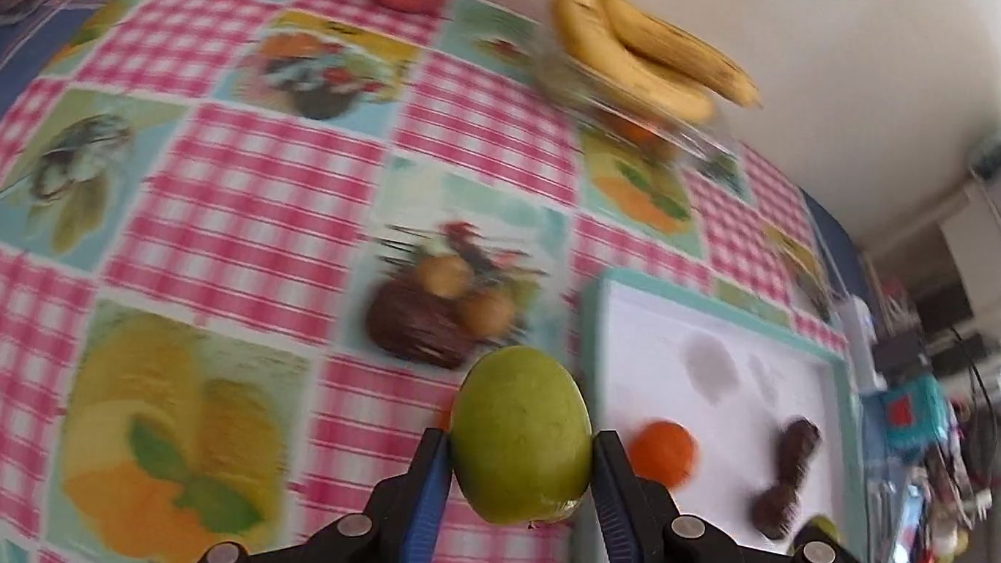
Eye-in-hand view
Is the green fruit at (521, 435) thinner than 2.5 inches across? Yes.
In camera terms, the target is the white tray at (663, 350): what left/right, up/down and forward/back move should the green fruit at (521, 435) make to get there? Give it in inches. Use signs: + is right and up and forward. 3.7, 0.4, 6.6
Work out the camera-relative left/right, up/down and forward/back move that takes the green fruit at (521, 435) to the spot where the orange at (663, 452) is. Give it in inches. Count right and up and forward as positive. 2.8, -1.5, 4.0
